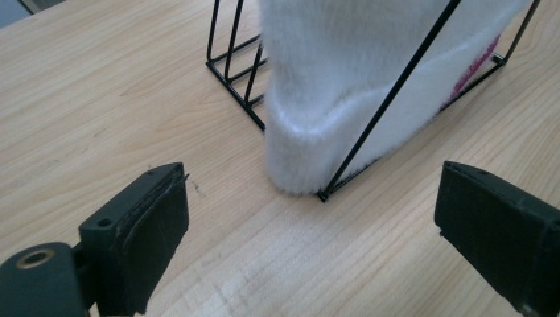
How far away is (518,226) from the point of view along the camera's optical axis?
0.225 feet

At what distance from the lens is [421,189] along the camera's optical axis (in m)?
0.186

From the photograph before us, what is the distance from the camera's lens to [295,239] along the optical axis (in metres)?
0.176

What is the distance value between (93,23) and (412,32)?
12.64 inches

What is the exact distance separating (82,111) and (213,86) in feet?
0.366

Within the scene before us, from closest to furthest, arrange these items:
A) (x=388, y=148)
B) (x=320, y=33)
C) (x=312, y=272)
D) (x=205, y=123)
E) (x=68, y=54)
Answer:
(x=320, y=33) < (x=312, y=272) < (x=388, y=148) < (x=205, y=123) < (x=68, y=54)

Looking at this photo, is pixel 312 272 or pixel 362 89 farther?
pixel 312 272

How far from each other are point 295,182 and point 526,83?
7.89 inches

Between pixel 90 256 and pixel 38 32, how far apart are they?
0.351m

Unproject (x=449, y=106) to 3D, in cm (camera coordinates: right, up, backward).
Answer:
(12.8, 4.0, -21.5)

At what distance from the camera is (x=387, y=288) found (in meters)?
0.160

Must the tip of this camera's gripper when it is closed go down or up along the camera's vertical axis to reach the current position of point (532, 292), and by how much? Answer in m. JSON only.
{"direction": "down", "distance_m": 0.024}

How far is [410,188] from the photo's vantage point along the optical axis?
18.7cm

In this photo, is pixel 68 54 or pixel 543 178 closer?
pixel 543 178

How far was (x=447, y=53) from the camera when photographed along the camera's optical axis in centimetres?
15.2

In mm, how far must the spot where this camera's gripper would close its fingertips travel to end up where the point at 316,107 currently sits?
38

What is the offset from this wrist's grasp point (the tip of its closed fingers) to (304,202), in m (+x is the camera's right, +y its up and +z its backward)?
(0.006, -0.021, -0.074)

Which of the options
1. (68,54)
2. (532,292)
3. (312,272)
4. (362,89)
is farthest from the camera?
(68,54)

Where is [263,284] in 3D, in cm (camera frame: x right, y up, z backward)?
(-1.0, -7.3, -16.5)

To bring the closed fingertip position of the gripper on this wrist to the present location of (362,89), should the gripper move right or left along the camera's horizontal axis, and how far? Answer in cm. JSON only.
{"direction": "right", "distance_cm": 2.9}

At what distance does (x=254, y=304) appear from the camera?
6.33 inches

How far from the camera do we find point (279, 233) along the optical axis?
179 mm

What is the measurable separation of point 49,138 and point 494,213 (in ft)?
0.941

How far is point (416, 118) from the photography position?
18.6 centimetres

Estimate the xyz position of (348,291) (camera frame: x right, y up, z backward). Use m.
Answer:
(0.038, -0.074, -0.160)

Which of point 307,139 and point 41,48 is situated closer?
point 307,139
